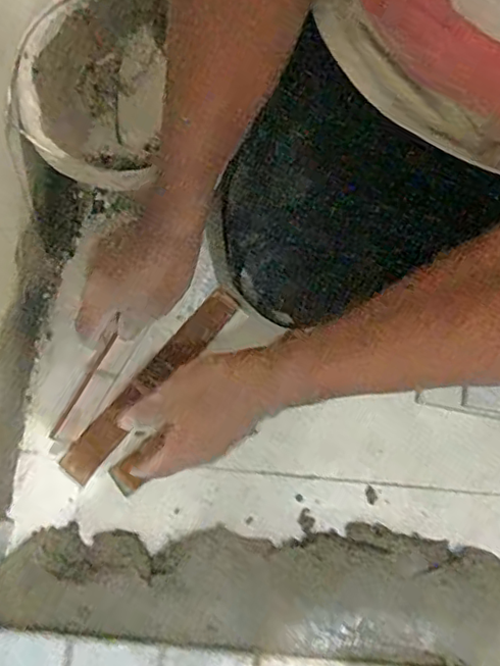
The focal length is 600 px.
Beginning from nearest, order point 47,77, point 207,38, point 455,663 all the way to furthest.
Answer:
point 207,38 < point 455,663 < point 47,77

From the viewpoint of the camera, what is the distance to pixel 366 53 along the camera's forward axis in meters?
0.428

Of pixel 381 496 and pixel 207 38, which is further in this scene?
pixel 381 496

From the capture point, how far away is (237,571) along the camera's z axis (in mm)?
579

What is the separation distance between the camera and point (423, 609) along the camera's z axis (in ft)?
1.856

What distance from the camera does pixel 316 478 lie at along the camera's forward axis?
61.8 cm

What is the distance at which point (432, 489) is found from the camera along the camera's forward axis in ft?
2.005

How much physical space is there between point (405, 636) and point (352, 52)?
0.496m

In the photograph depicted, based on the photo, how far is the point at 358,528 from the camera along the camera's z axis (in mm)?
597

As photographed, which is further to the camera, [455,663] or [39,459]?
[39,459]

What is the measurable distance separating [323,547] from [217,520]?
105 millimetres

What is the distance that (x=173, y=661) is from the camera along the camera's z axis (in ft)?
1.776

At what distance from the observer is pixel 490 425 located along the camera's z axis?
628 millimetres

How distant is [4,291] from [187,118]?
0.257 meters

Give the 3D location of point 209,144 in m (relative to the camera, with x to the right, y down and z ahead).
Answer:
(-0.031, -0.146, 0.460)

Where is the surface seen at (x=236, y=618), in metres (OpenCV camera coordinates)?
(-0.013, 0.260, 0.559)

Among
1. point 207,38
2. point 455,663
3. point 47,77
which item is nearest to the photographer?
point 207,38

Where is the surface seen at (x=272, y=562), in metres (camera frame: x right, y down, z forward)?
(0.021, 0.218, 0.583)

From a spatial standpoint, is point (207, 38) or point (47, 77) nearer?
point (207, 38)

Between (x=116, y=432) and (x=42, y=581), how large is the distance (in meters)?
0.153

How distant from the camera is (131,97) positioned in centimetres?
64.6

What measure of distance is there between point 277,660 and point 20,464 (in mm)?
309

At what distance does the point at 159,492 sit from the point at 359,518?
0.201 metres
